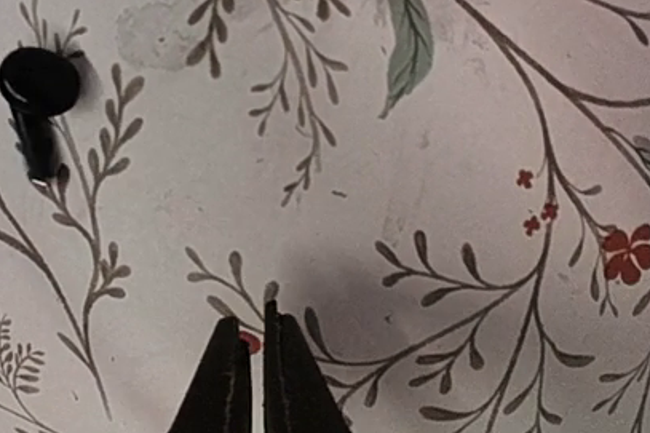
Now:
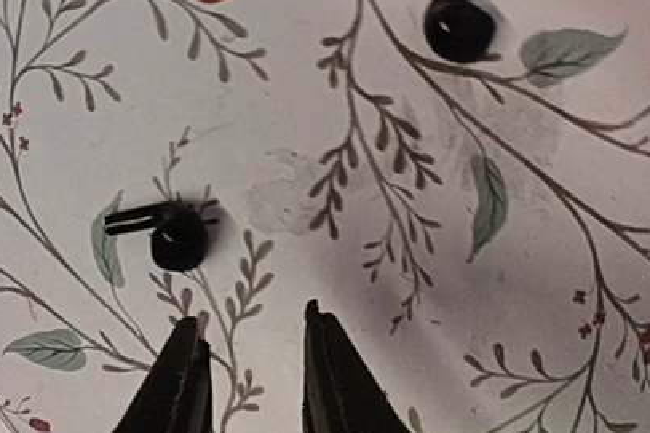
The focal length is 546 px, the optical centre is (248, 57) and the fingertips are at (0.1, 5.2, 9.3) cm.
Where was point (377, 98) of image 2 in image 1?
out of view
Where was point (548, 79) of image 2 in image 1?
out of view
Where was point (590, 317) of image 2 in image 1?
[538, 207]
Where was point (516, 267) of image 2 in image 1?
[443, 130]
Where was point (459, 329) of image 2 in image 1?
[369, 207]
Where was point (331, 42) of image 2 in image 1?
out of view
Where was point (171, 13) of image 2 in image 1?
out of view
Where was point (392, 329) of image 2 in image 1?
[284, 200]
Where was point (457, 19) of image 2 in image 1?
out of view
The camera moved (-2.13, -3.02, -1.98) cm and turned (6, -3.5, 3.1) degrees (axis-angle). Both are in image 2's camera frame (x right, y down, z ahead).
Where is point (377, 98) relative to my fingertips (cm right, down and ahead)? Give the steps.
In image 1: out of view, so can't triangulate
Depth: about 13.5 cm
Right of the camera = (x - centre x) * depth / focal length = (377 - 248) * 13.5 / 546 = 3.2 cm
Down from the camera = (y - centre y) * depth / focal length = (98 - 57) * 13.5 / 546 = 1.0 cm
Offset = (right, down, depth) - fingertips = (3.2, 1.0, 13.5) - (0.1, 5.2, 9.3) = (3.1, -4.2, 4.2) cm
Between the fingers? no
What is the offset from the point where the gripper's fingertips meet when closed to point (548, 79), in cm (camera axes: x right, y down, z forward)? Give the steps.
In image 1: out of view, so can't triangulate
Depth: about 12.5 cm
Right of the camera: about 7.7 cm
Down from the camera: about 0.6 cm
Offset = (right, down, depth) - fingertips = (7.7, 0.6, 12.5) - (0.1, 5.2, 9.3) = (7.6, -4.6, 3.2) cm
Between the fingers? no
